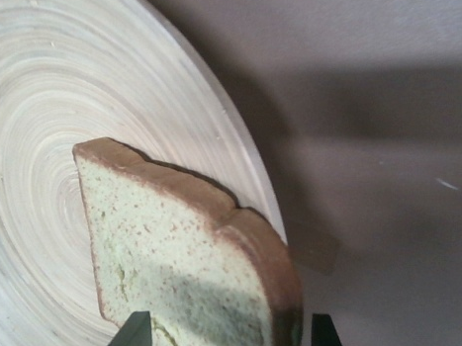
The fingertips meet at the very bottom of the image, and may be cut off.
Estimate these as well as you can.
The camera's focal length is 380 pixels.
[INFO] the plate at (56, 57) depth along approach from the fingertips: 4.4 cm.
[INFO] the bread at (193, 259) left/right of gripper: Left.
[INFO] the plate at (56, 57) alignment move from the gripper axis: Left: 9.1 cm, up: 12.4 cm.
